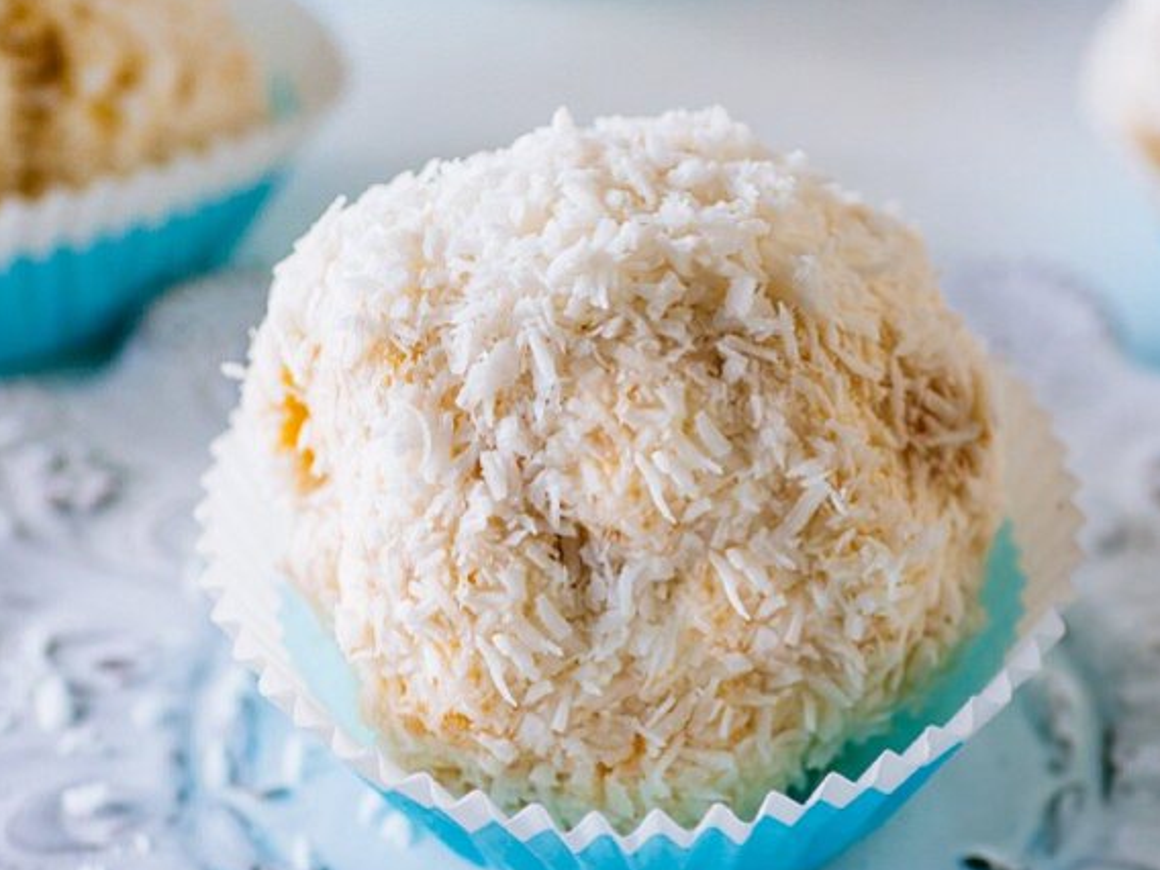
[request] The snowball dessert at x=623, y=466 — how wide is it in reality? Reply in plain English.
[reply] To fit around the snowball dessert at x=623, y=466, the fingers should spread 61 mm.
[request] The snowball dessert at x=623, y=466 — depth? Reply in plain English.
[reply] The depth of the snowball dessert at x=623, y=466 is 289 mm.
